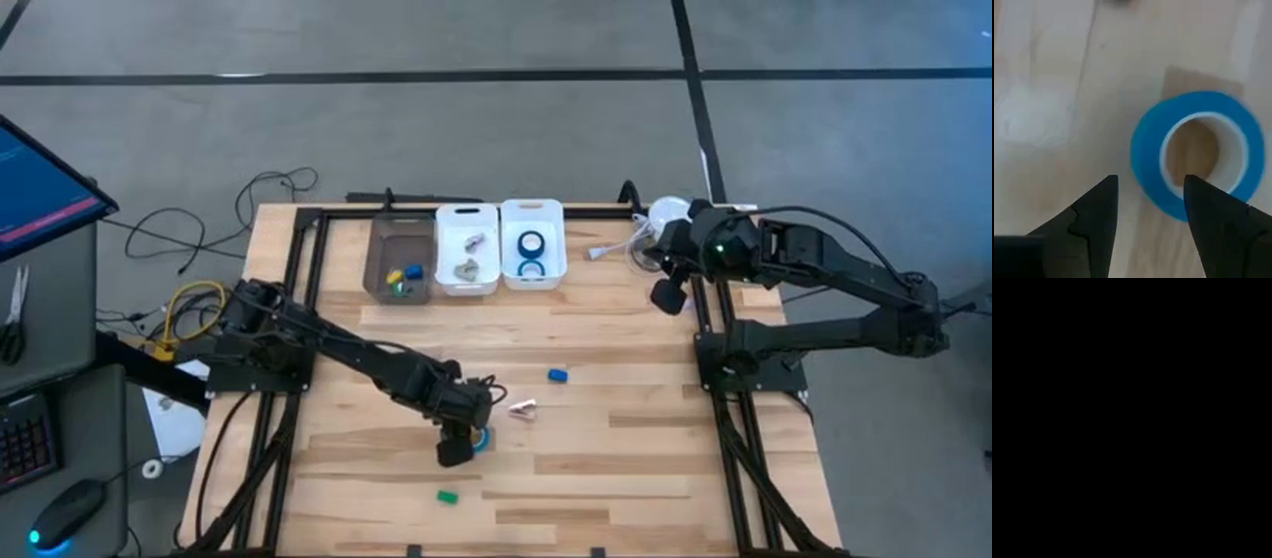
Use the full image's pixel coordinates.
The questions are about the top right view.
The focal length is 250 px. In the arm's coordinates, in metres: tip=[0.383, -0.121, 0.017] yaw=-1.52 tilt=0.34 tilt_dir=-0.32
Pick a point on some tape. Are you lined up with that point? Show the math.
Tape: pixel (1198, 151)
Going straight down, the gripper lands at: (1151, 183)
Error right in the image: about 0.032 m
Error up in the image: about 0.012 m
Image right, in the arm's axes = (cos(yaw), sin(yaw)) = (cos(-1.52), sin(-1.52)) = (0.051, -0.999)
Image up, in the arm's axes = (-sin(yaw), cos(yaw)) = (0.999, 0.051)
Move = error right * image right + error up * image up = 0.032 * (0.051, -0.999) + 0.012 * (0.999, 0.051) = (0.014, -0.031) m
New position = tip + move = (0.383, -0.121) + (0.014, -0.031) = (0.397, -0.152) m
Distance to move = sqrt(0.014^2 + (-0.031)^2) = 0.034 m
Lined up (within 0.02 m)? 0.034 >= 0.02, so no
